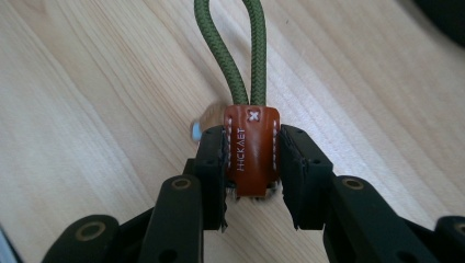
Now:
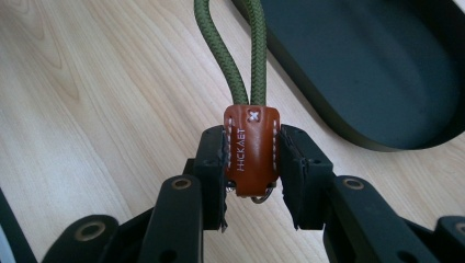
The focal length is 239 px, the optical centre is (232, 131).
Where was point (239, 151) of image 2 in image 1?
moved
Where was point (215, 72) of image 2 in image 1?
out of view
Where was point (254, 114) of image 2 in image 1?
moved
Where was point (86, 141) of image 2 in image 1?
[63, 75]
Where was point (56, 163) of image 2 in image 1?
[23, 109]
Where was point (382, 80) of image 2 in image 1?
out of view
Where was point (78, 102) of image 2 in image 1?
[44, 16]
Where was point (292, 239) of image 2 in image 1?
hidden
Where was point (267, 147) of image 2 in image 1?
moved
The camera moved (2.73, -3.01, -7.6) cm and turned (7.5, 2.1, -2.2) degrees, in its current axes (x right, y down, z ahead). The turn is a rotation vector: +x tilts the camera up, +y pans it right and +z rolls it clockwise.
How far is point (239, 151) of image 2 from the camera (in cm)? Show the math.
Same point in image 1: it moved, so can't triangulate
Depth ≈ 9.4 cm
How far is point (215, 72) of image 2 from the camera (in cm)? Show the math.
Same point in image 1: out of view, so can't triangulate
Depth ≈ 23.7 cm
